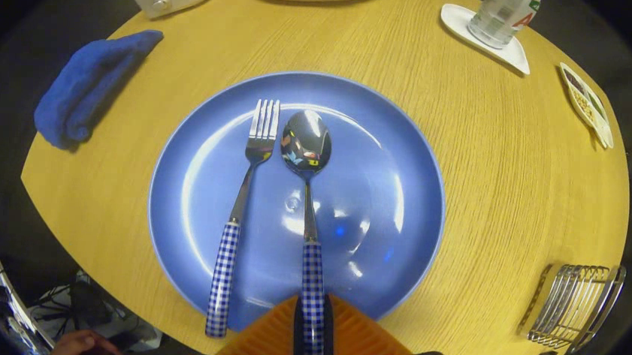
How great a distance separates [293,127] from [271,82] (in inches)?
1.85

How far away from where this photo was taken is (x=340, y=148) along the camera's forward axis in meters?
0.186

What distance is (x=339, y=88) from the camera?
183 millimetres

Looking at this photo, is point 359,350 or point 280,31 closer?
point 359,350

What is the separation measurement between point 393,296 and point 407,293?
11 mm

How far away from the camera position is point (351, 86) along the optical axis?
178mm

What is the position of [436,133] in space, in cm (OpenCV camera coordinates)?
(10.5, -4.6, 19.7)

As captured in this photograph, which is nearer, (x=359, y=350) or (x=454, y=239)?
(x=359, y=350)

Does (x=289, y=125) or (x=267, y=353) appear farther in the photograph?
(x=289, y=125)

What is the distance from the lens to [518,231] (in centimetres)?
16.6

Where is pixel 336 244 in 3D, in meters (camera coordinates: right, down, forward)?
(0.014, 0.053, 0.165)

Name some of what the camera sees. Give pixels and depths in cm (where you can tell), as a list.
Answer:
- small snack dish [588, 105]
- spoon [307, 176]: 17.7 cm
- fork [240, 210]
- white coaster [512, 55]
- wire cutlery holder [569, 304]
- blue plate [385, 169]: 17.9 cm

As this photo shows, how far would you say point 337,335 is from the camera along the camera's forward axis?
8.5 cm

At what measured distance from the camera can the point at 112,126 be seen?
226mm

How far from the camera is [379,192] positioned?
0.175m

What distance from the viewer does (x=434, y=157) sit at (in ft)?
0.520

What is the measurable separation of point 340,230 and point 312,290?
55 mm

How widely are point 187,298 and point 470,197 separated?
0.235 metres
